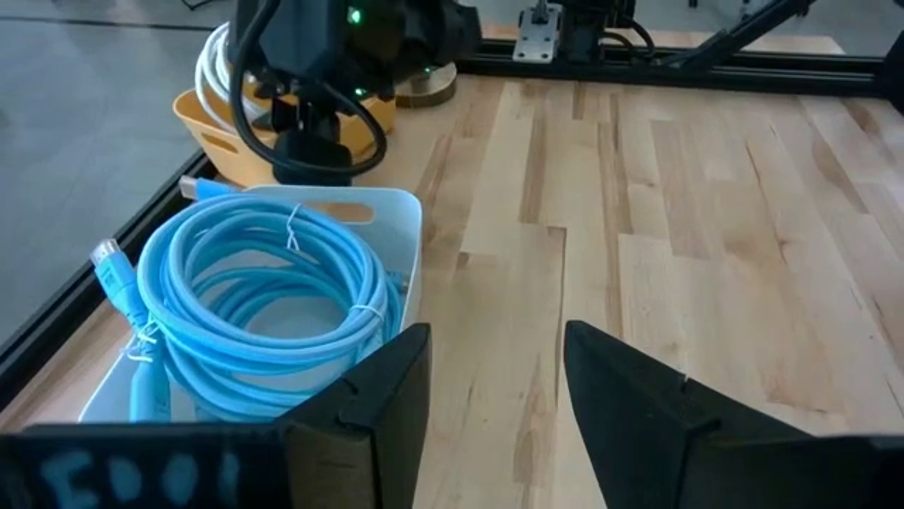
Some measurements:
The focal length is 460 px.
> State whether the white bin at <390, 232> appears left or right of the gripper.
left
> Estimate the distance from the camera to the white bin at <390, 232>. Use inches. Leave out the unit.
13.2
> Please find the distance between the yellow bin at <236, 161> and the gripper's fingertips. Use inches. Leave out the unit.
15.5
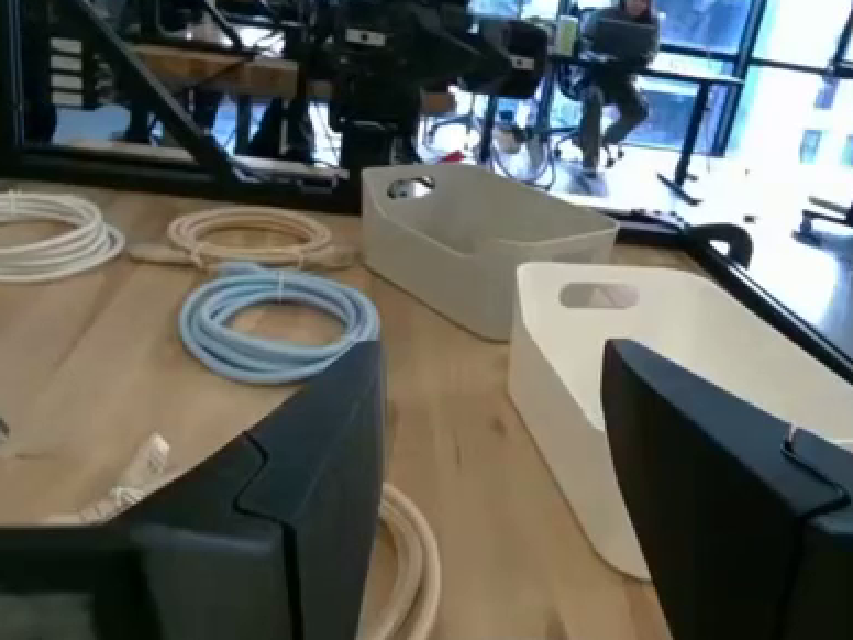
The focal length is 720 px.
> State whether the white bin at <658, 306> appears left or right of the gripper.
right
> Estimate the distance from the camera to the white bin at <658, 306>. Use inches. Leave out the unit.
19.3
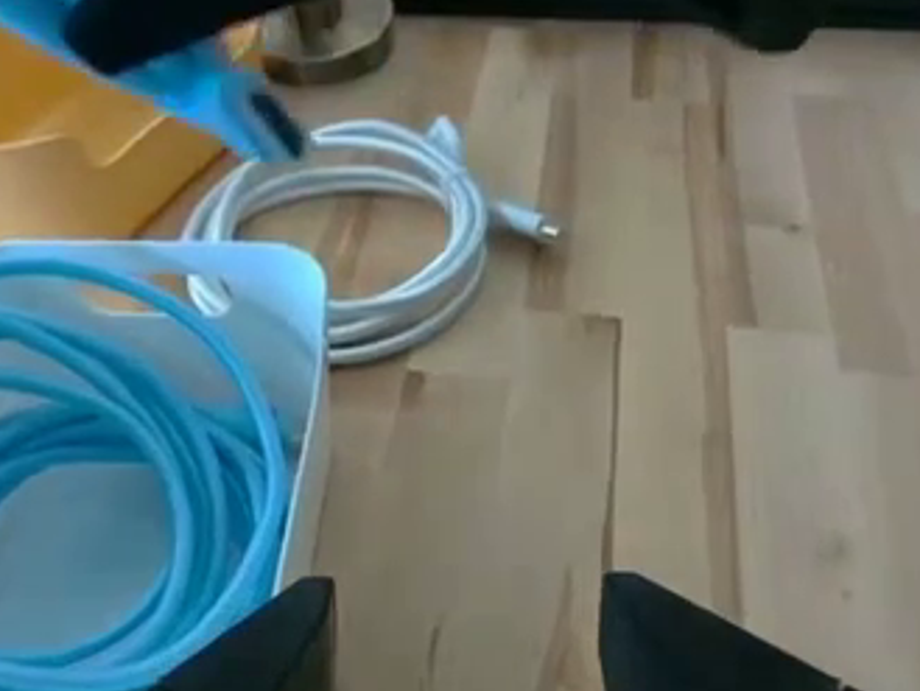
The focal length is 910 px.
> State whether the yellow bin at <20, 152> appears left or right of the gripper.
left
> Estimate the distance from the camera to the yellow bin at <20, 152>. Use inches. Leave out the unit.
14.9
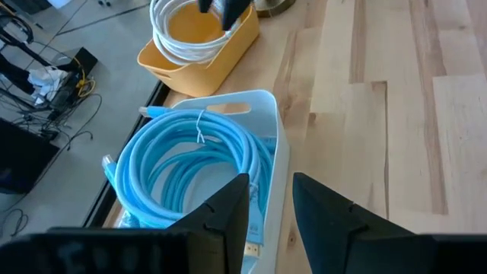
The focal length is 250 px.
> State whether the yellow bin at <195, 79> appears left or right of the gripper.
left
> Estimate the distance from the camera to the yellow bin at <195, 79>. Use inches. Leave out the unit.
14.8
